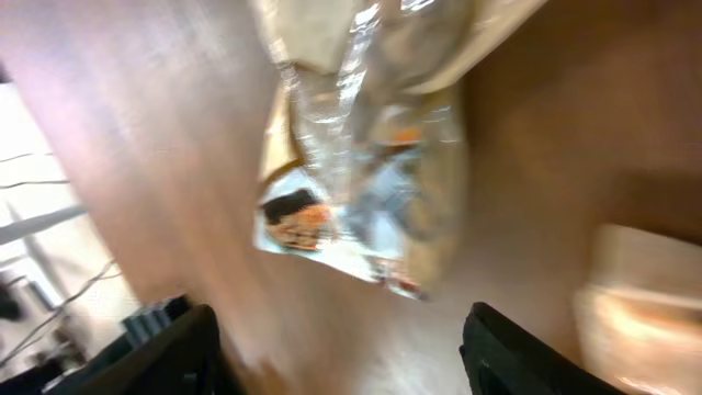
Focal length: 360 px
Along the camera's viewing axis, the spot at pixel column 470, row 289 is 195 mm out.
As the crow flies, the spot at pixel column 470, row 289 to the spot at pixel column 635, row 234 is 80 mm.
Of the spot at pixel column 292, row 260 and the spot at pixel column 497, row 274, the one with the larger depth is the spot at pixel column 292, row 260.
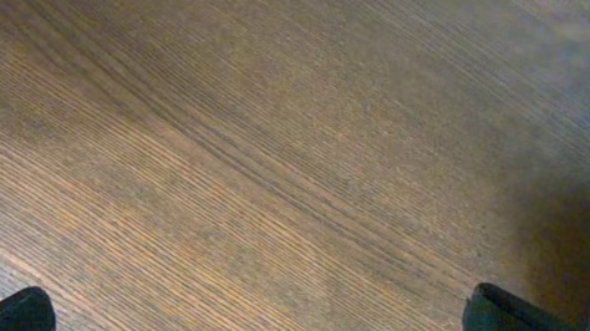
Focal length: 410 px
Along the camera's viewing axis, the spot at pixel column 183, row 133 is 244 mm out.
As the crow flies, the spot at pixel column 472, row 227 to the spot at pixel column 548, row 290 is 64 mm.
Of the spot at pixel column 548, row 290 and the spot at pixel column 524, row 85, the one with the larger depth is the spot at pixel column 524, row 85.
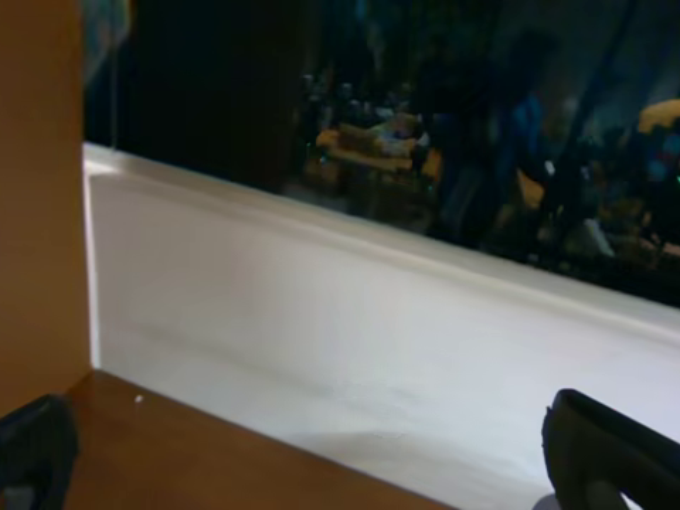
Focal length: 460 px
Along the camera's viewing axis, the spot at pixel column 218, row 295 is 677 mm out.
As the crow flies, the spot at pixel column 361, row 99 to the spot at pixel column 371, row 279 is 652 mm.
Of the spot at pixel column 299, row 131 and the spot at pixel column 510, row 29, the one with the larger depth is the spot at pixel column 299, row 131.
